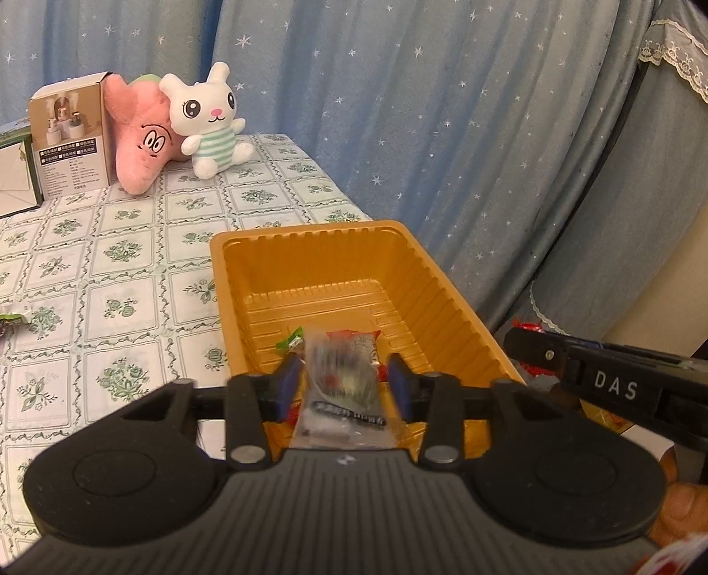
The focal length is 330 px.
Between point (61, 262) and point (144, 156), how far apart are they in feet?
0.675

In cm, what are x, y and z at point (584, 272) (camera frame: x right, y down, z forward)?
(77.1, -2.5, 86.3)

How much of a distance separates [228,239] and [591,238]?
1038 millimetres

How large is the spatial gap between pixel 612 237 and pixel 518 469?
105.8 centimetres

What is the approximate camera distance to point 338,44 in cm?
61.5

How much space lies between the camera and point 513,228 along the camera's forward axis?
100.4 centimetres

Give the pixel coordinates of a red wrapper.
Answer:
(354,336)

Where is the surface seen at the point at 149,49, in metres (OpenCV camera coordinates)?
(-0.405, -0.476, 0.467)

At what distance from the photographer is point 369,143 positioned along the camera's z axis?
81.0 cm

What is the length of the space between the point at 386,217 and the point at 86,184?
30.57 inches

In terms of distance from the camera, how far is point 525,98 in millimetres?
770

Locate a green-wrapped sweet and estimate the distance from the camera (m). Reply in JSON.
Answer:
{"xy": [290, 342], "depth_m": 0.283}

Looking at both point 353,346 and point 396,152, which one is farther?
point 396,152

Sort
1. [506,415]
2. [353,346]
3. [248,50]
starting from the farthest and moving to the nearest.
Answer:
1. [248,50]
2. [353,346]
3. [506,415]

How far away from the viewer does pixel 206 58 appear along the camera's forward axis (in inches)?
20.49

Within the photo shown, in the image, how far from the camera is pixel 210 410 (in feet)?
0.288

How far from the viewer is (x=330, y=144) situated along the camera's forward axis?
2.629 feet

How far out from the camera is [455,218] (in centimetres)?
108.3

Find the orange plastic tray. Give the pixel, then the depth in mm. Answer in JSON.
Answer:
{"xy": [310, 248], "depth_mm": 336}

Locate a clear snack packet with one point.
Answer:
(341, 389)

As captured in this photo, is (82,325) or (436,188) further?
(436,188)
